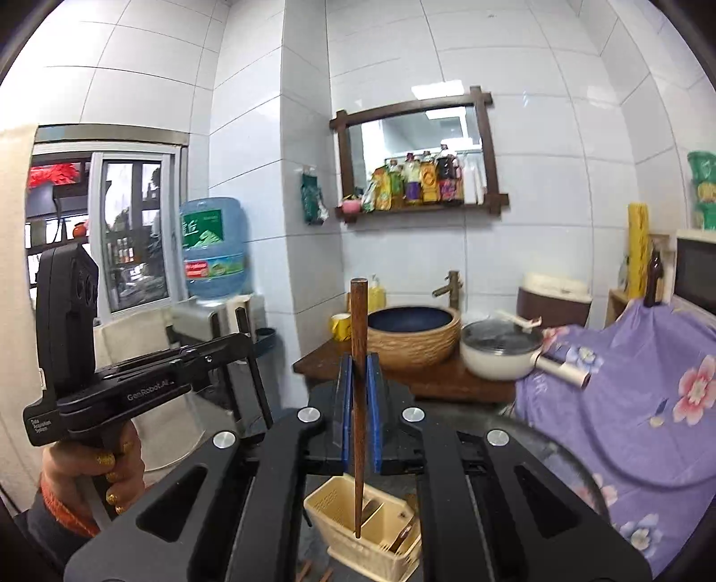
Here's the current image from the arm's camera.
From the lens, the spot at (438,233) is about 114.8 cm away.
The depth of the spot at (210,326) is 85.8 cm.
Between the spot at (394,177) and the spot at (377,421), the object deeper in the scene is the spot at (394,177).
Measured point to point, the spot at (438,233) and the spot at (377,421) are 115.9 cm apart.
In this photo, of the spot at (355,56) and the spot at (166,91), the one closer to the camera is the spot at (166,91).
The picture puts the spot at (277,262) at a depth of 103.7 cm.
Measured in 3D, the distance from the spot at (277,262) to the spot at (210,326) is 35.7 cm.
